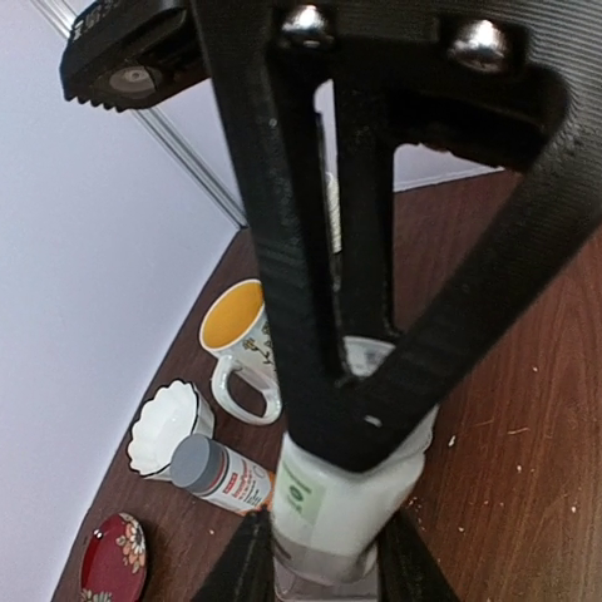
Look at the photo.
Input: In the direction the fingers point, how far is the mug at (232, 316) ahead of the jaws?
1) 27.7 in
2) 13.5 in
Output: 2
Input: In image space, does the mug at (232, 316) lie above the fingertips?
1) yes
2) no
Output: 1
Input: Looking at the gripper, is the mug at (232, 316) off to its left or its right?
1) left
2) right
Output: 1
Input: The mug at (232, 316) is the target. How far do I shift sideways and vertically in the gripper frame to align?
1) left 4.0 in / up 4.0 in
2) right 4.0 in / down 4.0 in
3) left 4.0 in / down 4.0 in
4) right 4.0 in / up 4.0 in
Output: 3
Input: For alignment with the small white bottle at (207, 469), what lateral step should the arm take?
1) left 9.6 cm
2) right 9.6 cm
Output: 1
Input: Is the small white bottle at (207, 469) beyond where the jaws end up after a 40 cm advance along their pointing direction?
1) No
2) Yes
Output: 1
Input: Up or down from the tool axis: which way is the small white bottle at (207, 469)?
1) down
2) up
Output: 1
